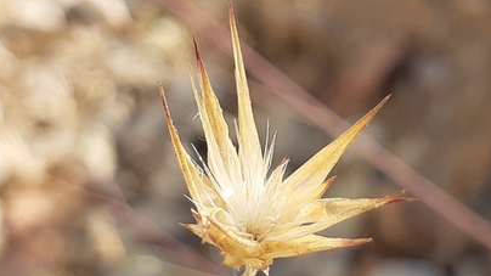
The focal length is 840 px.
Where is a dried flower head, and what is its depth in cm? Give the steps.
Pixel: (260, 190)
Edge pixels: (161, 85), (321, 251)
Size in the image = sqrt((321 - 161)^2 + (251 - 85)^2) = 231 px
Actual size: about 1.5 cm
Distance = focal length * actual size / size in the image = 840 * 1.5 / 231 = 5.5 cm
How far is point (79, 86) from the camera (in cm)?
10.7
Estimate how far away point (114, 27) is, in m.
0.114
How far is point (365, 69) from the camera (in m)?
0.110
